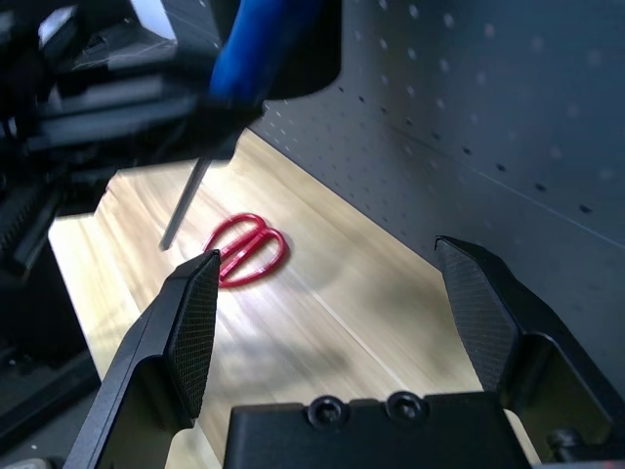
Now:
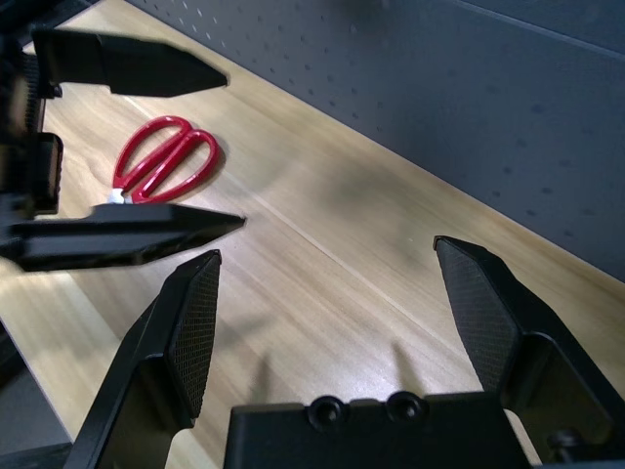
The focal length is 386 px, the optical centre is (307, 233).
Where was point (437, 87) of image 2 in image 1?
[473, 229]
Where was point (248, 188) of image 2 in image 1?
[308, 284]
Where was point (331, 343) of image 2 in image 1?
hidden
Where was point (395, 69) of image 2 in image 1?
[439, 209]
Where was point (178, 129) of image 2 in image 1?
[254, 225]
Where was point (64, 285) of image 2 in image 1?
hidden
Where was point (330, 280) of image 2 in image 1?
[369, 377]
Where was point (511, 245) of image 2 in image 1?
hidden
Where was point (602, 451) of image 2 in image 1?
on the gripper
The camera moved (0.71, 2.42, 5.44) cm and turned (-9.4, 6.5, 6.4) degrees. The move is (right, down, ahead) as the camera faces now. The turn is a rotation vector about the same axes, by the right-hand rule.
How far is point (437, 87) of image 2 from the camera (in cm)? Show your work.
Match in image 1: (473, 229)
Lens distortion: small
Corrected for the turn = (473, 229) rotated by (9.4, -6.5, -6.4) degrees = (421, 151)
Shift in y = 151 - 87 = 64 px
Pixels from centre = 151 - 233 = -82 px
Depth = (focal length × move down - pixels from centre × move ahead) / shift = (386 × 2.42 - (-82) × 5.44) / 64 = (934.12 - (-446.08)) / 64 = 1380.2 / 64 = 21.6 cm
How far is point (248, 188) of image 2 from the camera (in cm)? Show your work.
Match in image 1: (308, 284)
Lens distortion: small
Corrected for the turn = (308, 284) rotated by (9.4, -6.5, -6.4) degrees = (266, 223)
Shift in y = 223 - 188 = 35 px
Pixels from centre = 223 - 233 = -10 px
Depth = (focal length × move down - pixels from centre × move ahead) / shift = (386 × 2.42 - (-10) × 5.44) / 35 = (934.12 - (-54.4)) / 35 = 988.52 / 35 = 28.2 cm
